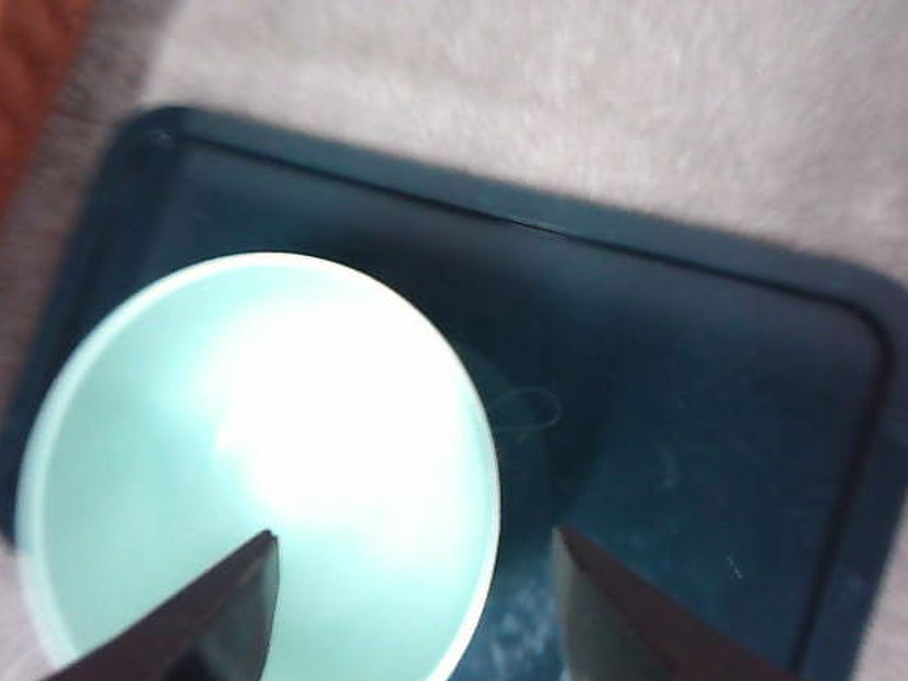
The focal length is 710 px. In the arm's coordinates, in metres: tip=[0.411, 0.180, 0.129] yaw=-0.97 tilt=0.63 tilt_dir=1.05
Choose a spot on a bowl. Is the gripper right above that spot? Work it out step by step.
Bowl: at (259, 500)
Where the gripper would land: (470, 544)
Error right in the image: about -0.075 m
Error up in the image: about 0.010 m
Image right, in the arm's axes = (cos(yaw), sin(yaw)) = (cos(-0.97), sin(-0.97)) = (0.565, -0.825)
Image up, in the arm's axes = (-sin(yaw), cos(yaw)) = (0.825, 0.565)
Move = error right * image right + error up * image up = -0.075 * (0.565, -0.825) + 0.010 * (0.825, 0.565) = (-0.034, 0.068) m
Goal = tip + move = (0.411, 0.180) + (-0.034, 0.068) = (0.377, 0.248) m
Length of the move = sqrt((-0.034)^2 + 0.068^2) = 0.076 m
Lined up (within 0.02 m)? 0.076 >= 0.02, so no
